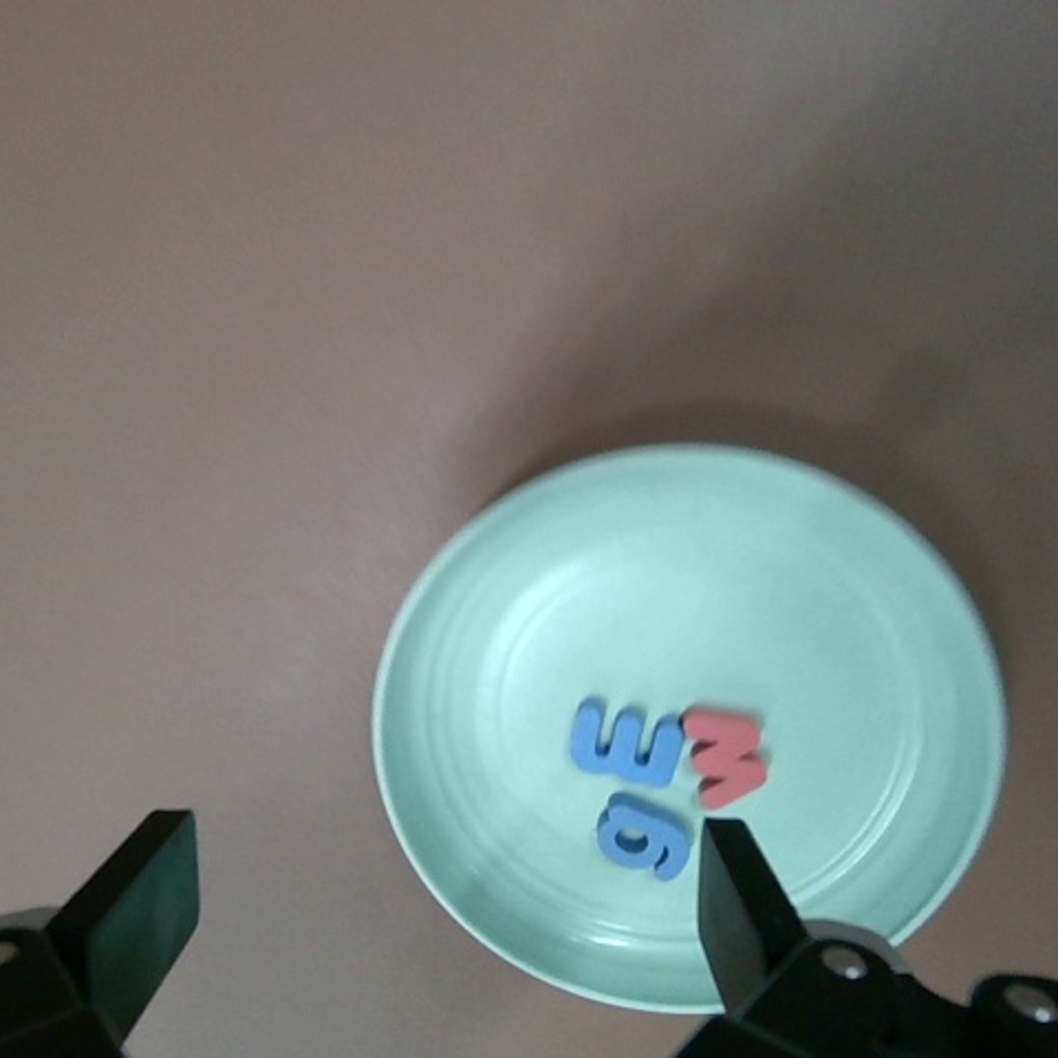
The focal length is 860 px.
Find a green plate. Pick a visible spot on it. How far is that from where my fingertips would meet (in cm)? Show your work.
Where the fingertips would meet: at (451, 861), depth ~ 16.4 cm
Green plate: at (455, 662), depth ~ 29.3 cm
Ahead = object depth - fingertip depth = 29.3 - 16.4 = 12.9 cm
Right of the fingertips ~ -0.7 cm
Down from the fingertips ~ -2.0 cm
Distance = sqrt(ahead**2 + right**2 + down**2) = sqrt(12.9**2 + (-0.7)**2 + (-2.0)**2) = 13.1 cm
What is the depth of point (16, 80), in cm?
27.6
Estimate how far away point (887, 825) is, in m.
0.29
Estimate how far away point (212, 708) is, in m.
0.32
